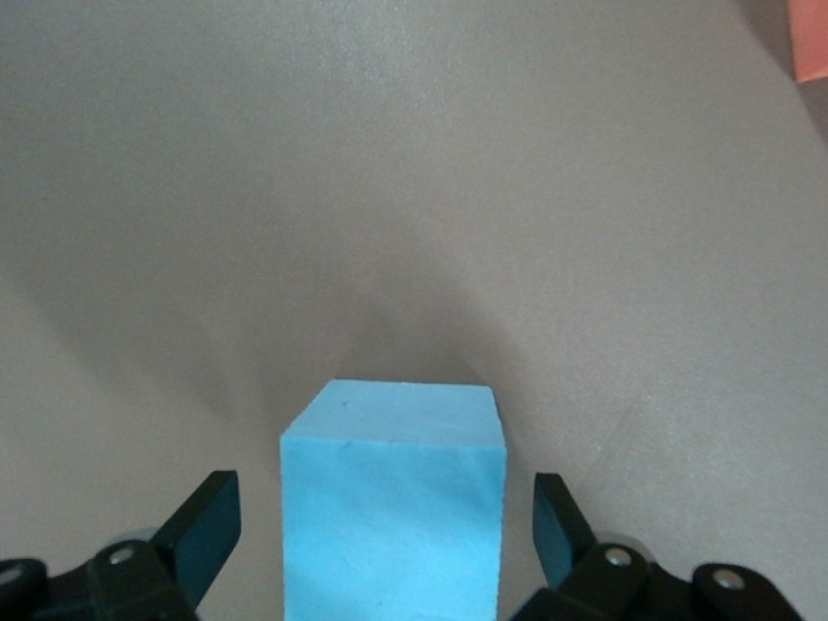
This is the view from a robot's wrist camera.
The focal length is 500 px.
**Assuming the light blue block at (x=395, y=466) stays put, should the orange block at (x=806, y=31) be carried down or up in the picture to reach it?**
down

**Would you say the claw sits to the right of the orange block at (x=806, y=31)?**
nope

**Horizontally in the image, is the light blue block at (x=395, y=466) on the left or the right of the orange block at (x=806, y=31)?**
left

